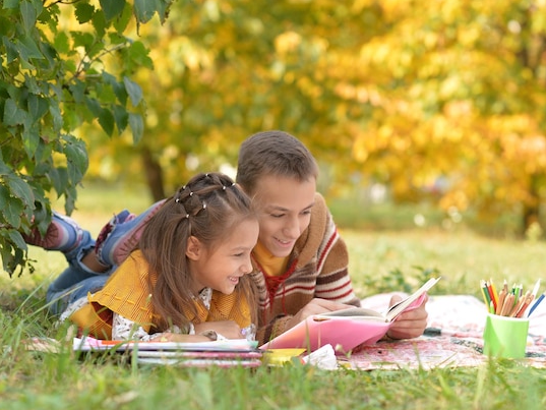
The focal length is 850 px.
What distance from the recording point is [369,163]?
8.77 meters

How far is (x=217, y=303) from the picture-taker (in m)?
2.90

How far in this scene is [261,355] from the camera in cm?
231

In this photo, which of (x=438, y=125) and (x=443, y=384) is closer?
(x=443, y=384)

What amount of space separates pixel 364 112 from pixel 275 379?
6.79 m

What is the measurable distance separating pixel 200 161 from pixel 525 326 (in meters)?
7.46

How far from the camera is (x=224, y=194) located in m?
2.75

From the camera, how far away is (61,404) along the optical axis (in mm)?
1738

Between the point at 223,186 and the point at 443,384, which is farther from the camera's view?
the point at 223,186

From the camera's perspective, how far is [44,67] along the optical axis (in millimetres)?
2831

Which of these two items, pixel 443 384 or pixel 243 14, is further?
pixel 243 14

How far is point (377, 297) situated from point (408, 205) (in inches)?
350

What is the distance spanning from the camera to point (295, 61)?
8470 millimetres

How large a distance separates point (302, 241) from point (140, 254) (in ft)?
2.15

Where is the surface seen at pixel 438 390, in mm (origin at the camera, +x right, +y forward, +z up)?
(408, 2078, -455)

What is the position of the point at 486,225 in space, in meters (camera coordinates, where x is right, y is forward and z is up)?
(2.64, 10.42, -0.25)

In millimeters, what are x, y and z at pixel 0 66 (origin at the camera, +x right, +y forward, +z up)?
(-811, 2541, 412)

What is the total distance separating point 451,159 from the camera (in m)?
8.31

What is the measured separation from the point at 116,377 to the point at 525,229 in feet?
25.7

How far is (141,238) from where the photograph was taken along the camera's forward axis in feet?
9.27

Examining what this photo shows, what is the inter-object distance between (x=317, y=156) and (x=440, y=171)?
64.8 inches

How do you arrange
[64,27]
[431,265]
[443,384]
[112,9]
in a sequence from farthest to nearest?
[64,27]
[431,265]
[112,9]
[443,384]

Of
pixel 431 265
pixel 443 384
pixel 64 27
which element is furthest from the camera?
pixel 64 27
